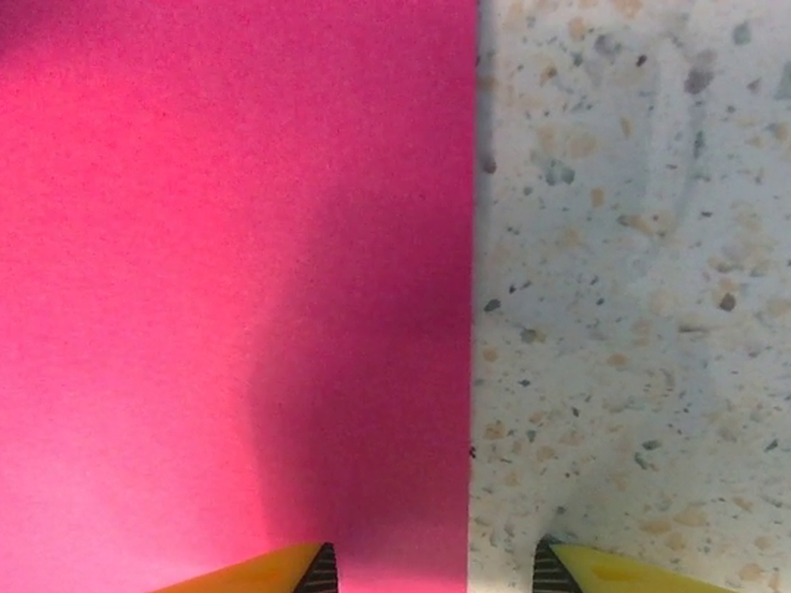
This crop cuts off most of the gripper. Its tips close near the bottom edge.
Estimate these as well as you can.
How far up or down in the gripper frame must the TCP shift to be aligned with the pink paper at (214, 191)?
0.058 meters up
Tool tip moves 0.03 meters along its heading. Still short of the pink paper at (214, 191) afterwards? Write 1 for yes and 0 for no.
0
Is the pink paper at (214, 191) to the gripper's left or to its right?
left
